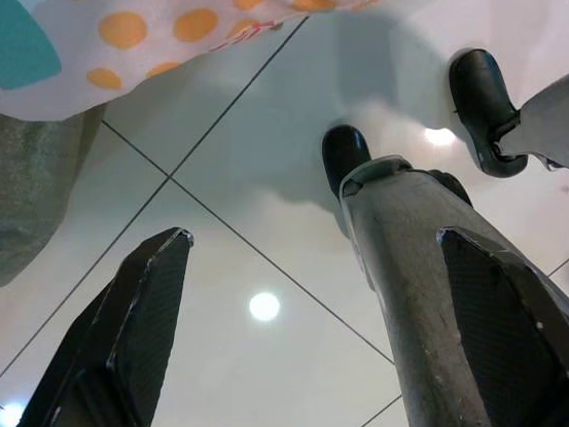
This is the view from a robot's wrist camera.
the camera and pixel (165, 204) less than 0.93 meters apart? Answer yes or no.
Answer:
yes
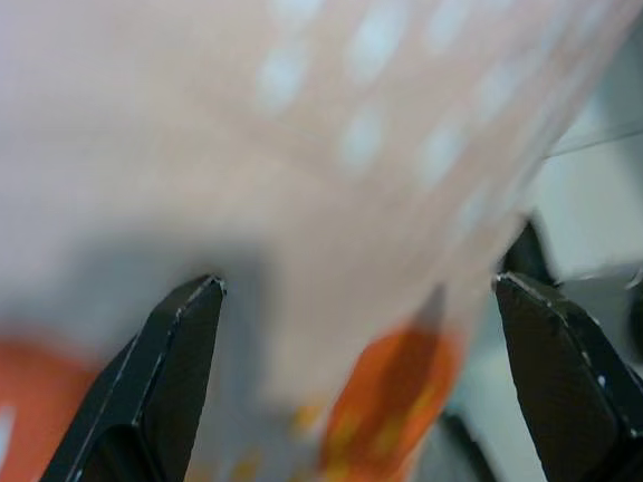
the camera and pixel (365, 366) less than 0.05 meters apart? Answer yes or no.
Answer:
no
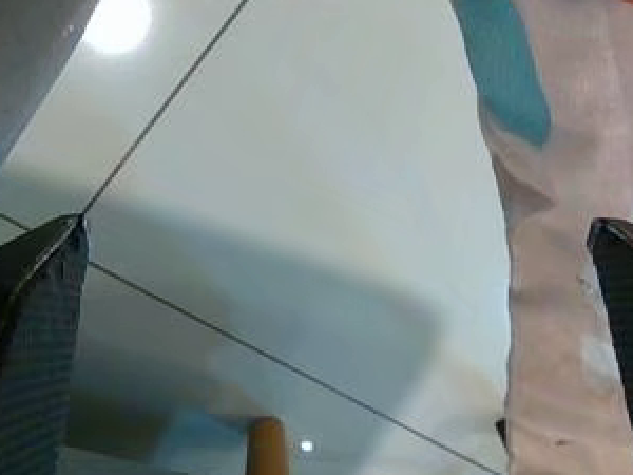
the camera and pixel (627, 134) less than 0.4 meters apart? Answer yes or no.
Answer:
yes
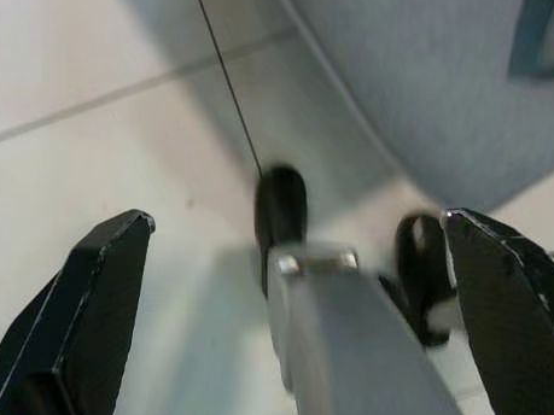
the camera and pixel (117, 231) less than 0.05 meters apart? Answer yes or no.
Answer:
no
